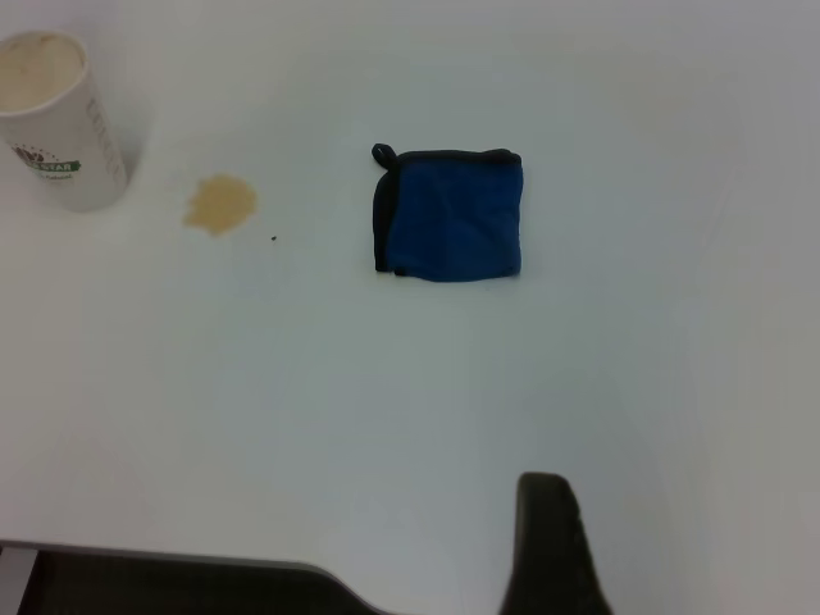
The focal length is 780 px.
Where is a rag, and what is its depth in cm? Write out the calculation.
Pixel: (451, 214)
Edges: (372, 211), (520, 216)
Apparent size = √((520 - 372)² + (216 - 211)²) = 148 px
True size ≈ 11.0 cm
Depth = focal length · true size / apparent size = 780 · 11.0 / 148 = 58.0 cm
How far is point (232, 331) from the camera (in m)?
0.548
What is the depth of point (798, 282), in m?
0.548
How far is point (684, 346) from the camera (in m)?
0.526
